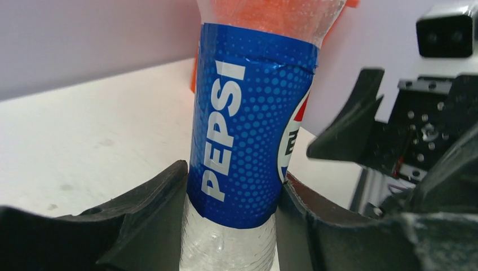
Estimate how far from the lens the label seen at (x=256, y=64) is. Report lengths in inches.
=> 3.1
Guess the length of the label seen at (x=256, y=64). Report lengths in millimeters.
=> 75
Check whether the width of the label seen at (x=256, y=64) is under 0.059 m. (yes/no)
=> yes
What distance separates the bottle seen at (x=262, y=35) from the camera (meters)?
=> 0.076
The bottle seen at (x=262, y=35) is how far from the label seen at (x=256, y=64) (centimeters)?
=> 0.9
